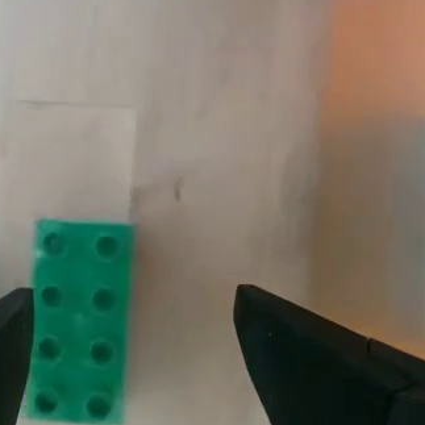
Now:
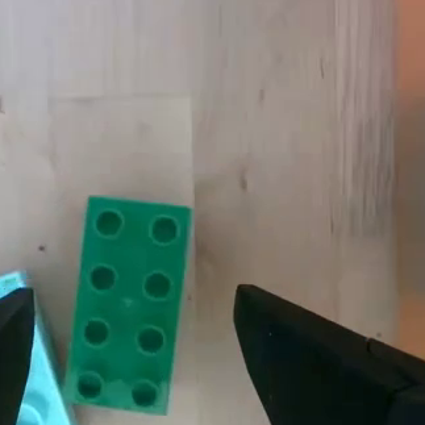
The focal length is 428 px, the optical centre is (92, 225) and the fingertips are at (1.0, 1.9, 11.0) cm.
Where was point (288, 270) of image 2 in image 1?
[216, 278]
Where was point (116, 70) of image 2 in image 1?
[69, 78]
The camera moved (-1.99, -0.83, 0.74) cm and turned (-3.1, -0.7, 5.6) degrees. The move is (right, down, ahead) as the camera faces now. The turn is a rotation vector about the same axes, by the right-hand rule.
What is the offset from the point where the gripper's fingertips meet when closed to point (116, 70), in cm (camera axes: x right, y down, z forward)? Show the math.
Match in image 1: (69, 78)
Lens distortion: small
Corrected for the turn = (69, 78) rotated by (3.1, 0.7, -5.6) degrees = (58, 55)
Parallax in x = 58 − 116 = -58 px
Pixels from centre = 58 − 92 = -34 px
Depth = (focal length × move right − pixels from centre × move ahead) ÷ parallax = (428 × (-1.99) − (-34) × 0.74) ÷ (-58) = (-851.72 − (-25.16)) ÷ (-58) = -826.56 ÷ (-58) = 14.3 cm
Right of the camera = (x − centre x) × depth ÷ focal length = (116 − 92) × 14.3 ÷ 428 = 0.8 cm
Down from the camera = (y − centre y) × depth ÷ focal length = (70 − 225) × 14.3 ÷ 428 = -5.2 cm
From the fingertips = (right, down, depth) − fingertips = (0.8, -5.2, 14.3) − (1.0, 1.9, 11.0) = (-0.2, -7.1, 3.3) cm
Would closing now pinch that exact spot? no
